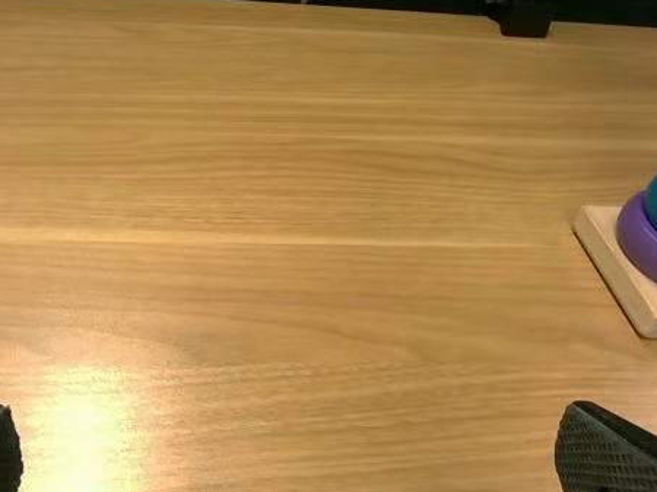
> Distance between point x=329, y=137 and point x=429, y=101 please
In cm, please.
Around 10.5 centimeters.
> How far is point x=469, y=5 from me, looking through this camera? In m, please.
Around 0.615 meters.
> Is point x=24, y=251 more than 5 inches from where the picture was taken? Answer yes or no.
Yes.
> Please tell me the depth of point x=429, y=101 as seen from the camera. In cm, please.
Around 45.4 centimeters.
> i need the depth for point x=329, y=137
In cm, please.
Around 39.7 centimeters.
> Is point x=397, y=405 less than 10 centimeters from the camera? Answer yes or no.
No.
